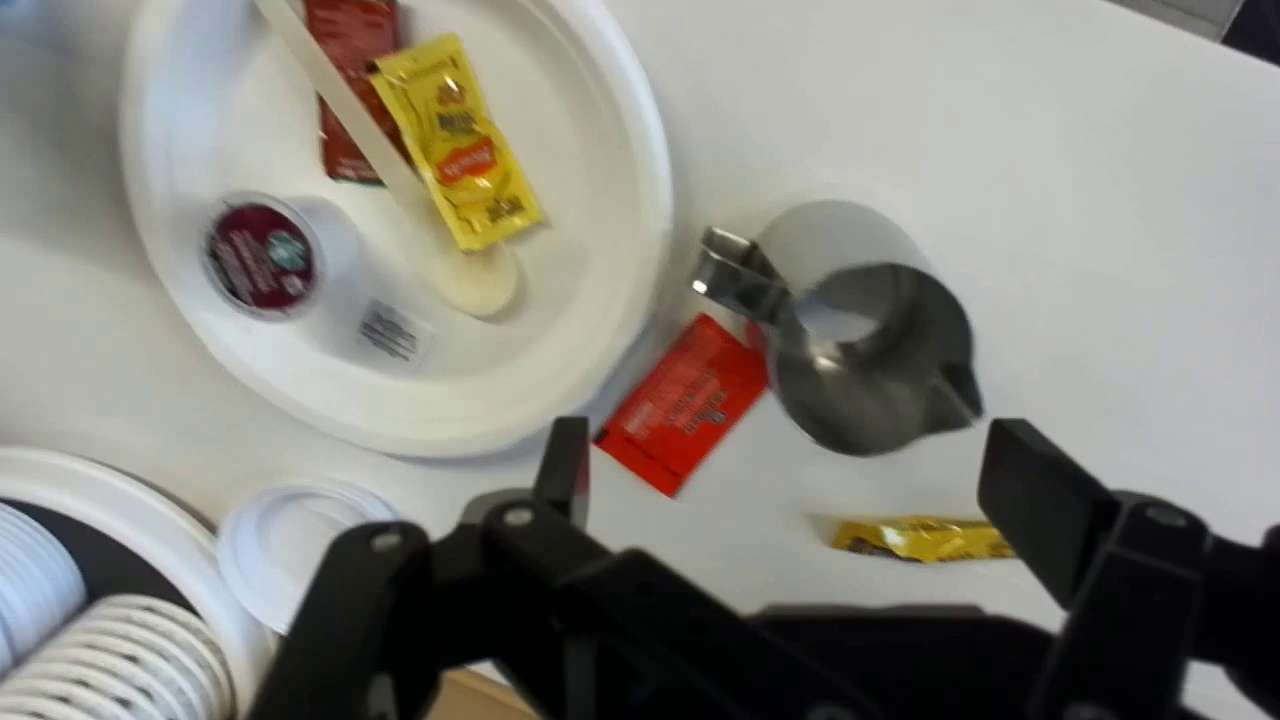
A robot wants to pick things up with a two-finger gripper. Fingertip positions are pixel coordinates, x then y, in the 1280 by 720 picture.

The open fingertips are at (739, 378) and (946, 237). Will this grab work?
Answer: Yes

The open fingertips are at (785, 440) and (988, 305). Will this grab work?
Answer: Yes

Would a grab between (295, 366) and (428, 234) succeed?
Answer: No

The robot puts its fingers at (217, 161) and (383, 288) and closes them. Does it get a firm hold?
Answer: Yes

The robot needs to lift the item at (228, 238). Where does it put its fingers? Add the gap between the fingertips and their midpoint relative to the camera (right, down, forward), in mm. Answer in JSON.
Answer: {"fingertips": [[236, 162], [338, 323]], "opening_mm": 73, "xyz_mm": [-147, -48, 303]}

